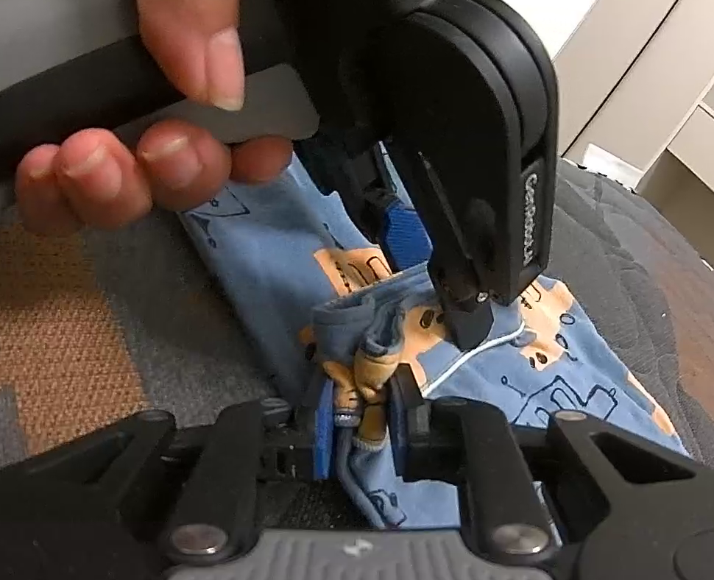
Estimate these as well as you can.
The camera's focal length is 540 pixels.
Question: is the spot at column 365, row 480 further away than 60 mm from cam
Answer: yes

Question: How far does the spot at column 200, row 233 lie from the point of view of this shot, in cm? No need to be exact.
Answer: 19 cm

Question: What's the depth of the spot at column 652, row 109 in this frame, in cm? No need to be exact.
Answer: 158 cm

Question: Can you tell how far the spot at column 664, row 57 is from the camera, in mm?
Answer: 1525 mm

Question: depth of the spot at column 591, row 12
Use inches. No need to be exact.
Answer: 67 in

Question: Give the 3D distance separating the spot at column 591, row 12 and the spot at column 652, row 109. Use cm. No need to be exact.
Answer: 46 cm

